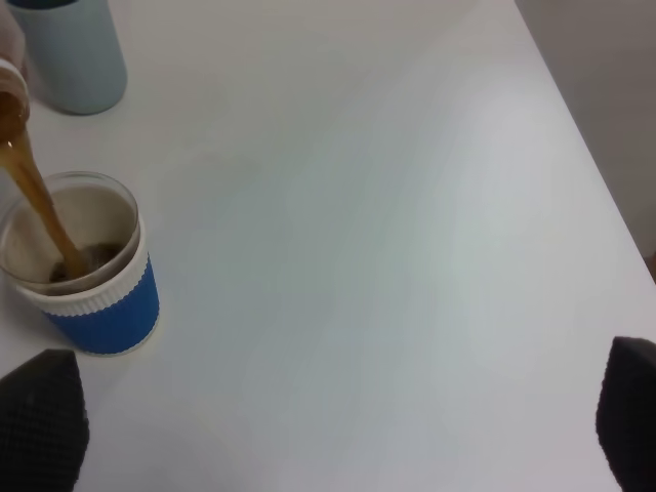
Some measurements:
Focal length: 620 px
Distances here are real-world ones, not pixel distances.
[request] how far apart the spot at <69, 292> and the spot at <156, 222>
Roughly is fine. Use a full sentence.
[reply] From the spot at <69, 292> to the spot at <156, 222> it is 140 mm.
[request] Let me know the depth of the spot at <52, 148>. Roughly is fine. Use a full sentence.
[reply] Along the camera's viewing axis, the spot at <52, 148> is 477 mm out.
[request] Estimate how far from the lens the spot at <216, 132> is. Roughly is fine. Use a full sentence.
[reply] In camera coordinates, the spot at <216, 132> has a depth of 501 mm.
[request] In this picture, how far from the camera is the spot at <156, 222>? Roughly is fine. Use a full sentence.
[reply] The range from the camera to the spot at <156, 222> is 439 mm.
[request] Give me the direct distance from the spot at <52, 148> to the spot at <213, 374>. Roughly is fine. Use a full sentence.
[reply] The spot at <52, 148> and the spot at <213, 374> are 233 mm apart.
